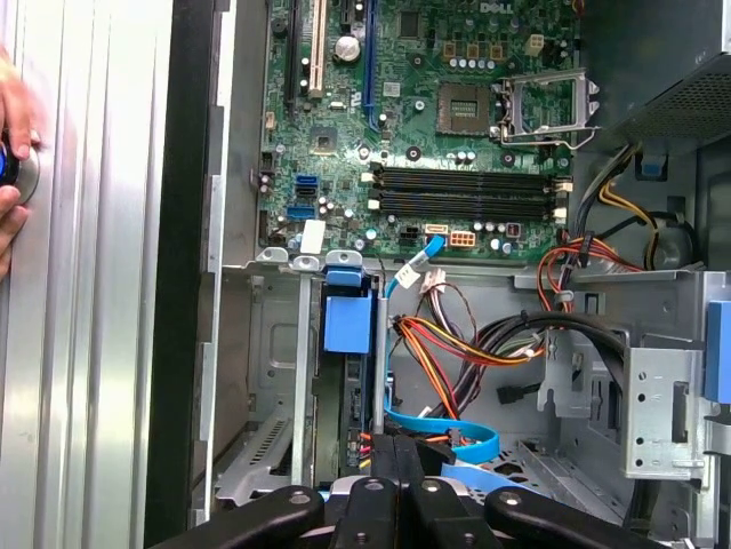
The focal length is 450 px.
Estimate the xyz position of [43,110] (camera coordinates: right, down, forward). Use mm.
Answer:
(-271, -143, 376)

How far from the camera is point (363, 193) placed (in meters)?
0.354

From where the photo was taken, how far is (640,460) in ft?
0.681

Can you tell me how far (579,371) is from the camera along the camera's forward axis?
311mm

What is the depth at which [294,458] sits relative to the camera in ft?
0.709

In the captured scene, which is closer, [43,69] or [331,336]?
[331,336]

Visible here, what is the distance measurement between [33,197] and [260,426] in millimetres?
271

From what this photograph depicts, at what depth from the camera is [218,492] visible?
21.8 centimetres

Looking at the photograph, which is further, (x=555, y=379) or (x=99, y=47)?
(x=99, y=47)

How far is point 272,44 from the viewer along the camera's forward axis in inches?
14.10

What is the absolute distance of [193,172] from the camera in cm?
19.9

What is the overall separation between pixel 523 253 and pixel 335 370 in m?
0.205

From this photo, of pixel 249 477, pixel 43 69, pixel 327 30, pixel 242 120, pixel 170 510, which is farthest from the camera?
pixel 43 69

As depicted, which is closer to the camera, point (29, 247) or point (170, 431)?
point (170, 431)

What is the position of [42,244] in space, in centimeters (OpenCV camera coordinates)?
(-27.1, -3.1, 37.5)

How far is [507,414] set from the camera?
0.366m

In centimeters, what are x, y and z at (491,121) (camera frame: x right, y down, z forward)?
(10.0, -12.5, 35.5)

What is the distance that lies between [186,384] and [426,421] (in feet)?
0.430

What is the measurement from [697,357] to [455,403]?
0.135 metres

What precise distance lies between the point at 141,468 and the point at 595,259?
39.5 centimetres

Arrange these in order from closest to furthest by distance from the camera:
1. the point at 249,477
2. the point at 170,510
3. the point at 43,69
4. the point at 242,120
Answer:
the point at 170,510
the point at 249,477
the point at 242,120
the point at 43,69

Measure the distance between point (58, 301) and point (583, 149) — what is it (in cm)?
44.7

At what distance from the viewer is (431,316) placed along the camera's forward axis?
360mm
